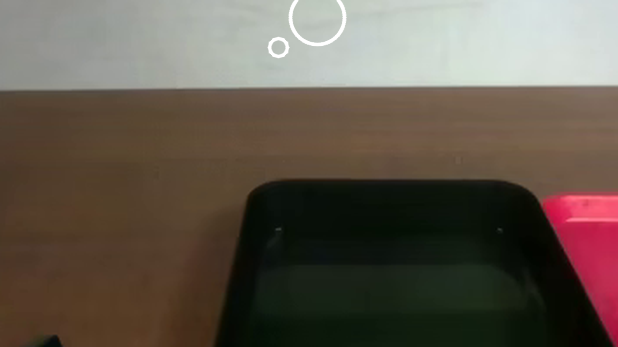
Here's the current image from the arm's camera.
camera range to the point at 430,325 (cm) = 32.1
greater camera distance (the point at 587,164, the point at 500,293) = point at 587,164
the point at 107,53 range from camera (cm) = 61.5
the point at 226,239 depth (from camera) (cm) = 39.8
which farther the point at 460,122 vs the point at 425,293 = point at 460,122
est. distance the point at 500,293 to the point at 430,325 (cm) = 5.2
